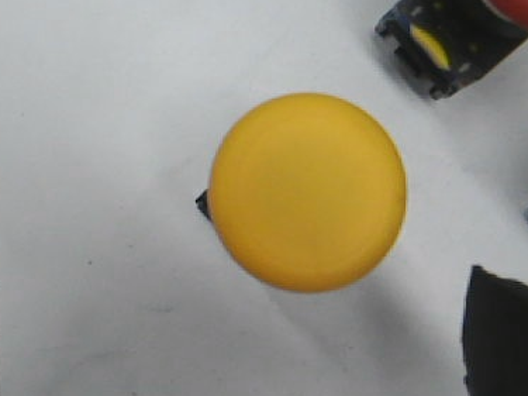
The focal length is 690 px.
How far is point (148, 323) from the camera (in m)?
0.202
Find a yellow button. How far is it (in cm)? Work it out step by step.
Pixel: (306, 189)
Opposite edges: (306, 93), (306, 291)
Apparent size = 291 - 93 = 198 px
Physical size ~ 3.8 cm
Distance from the camera = focal length * physical size / apparent size = 690 * 3.8 / 198 = 13.2 cm
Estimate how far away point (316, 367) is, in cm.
20.2
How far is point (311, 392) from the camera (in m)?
0.201
